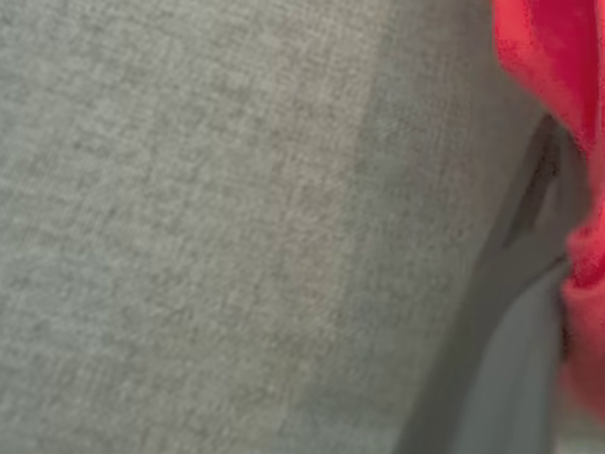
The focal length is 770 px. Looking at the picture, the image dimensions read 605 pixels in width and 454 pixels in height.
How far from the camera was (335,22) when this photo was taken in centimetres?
14.5

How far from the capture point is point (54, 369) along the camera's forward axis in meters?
0.123

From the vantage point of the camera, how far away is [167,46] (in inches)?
5.41

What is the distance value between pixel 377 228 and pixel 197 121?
34mm

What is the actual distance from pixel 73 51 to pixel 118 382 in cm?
5.1

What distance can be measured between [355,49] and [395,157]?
0.022m

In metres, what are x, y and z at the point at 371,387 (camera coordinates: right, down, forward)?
(0.011, 0.025, 0.129)

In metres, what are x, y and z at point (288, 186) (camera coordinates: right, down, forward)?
(-0.002, -0.007, 0.135)

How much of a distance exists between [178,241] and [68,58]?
0.034 meters

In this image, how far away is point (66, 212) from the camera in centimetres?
12.8

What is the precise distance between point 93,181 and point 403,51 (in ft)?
0.183

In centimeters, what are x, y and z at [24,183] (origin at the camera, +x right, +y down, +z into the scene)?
(-3.8, -0.7, 12.8)

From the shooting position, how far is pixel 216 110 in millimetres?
136

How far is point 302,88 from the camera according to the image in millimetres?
140

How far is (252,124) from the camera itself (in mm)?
136

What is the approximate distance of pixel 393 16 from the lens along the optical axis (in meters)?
0.148

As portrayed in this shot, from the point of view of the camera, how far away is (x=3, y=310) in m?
0.123
